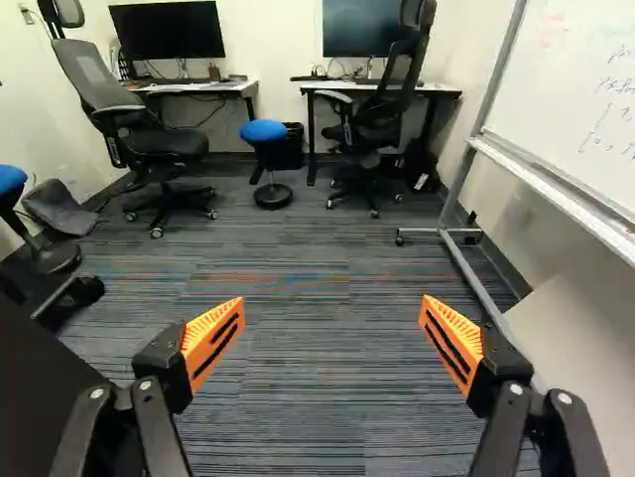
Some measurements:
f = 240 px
When you look at this picture and think about how far things are from the camera, which would you say is nearer, pixel (x=274, y=72) or pixel (x=150, y=358)? pixel (x=150, y=358)
Work out which of pixel (x=506, y=366) and pixel (x=519, y=264) is closer to the camera. pixel (x=506, y=366)
ok so pixel (x=322, y=446) and pixel (x=437, y=142), which one is further away from the camera in this shot pixel (x=437, y=142)
How far from the camera would you say pixel (x=476, y=23) is? I need it in feet. A rough figure will do. Digits only. 5
Estimate the distance that separates pixel (x=506, y=366) and pixel (x=322, y=446). I need it in feet. A rough figure will do. Digits only. 3
Quick check: how far is pixel (x=274, y=72) from pixel (x=476, y=23)? I need it in feet. A rough figure will do. Digits only. 5
Give the 3D distance separating pixel (x=150, y=358) and pixel (x=437, y=142). I need it in feet. A rough figure will do. Digits only. 9
